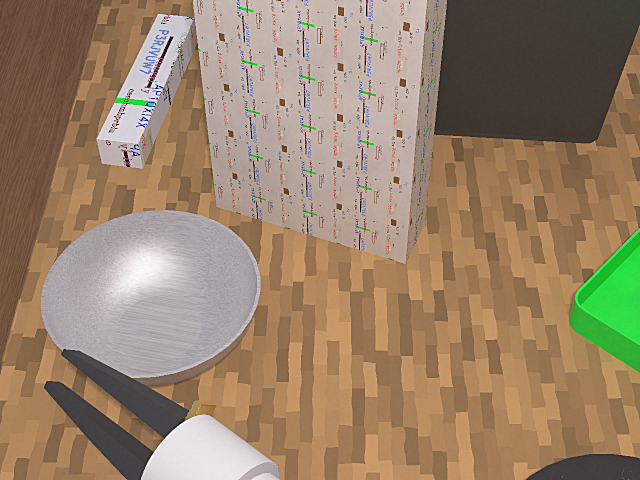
1. Camera distance of the bowl seen at column 153, row 295 (millimetres)? Just the number.
923
2. Camera distance of the box seen at column 147, row 92 (millimetres)? Just the number.
1070
3. Camera distance of point column 565, row 50 (millimetres)? Just the number.
937
4. Camera distance of point column 133, row 70 (millimetres)? Just the number.
1095
5. Camera distance of point column 14, row 124 (millimetres)? Just the number.
2217
6. Camera distance of point column 51, row 275 (millimetres)? Just the number.
870
7. Depth to point column 63, row 114, please. [millimetres] Just the number.
2239
8. From where this photo was taken, how far away is point column 92, row 309 (millimetres)? Just the number.
901
